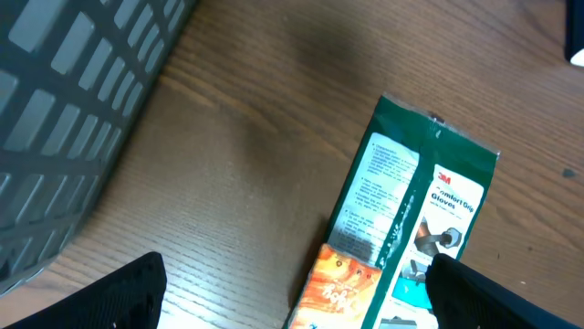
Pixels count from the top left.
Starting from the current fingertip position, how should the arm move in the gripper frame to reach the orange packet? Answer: 40mm to the right, 112mm down, 100mm forward
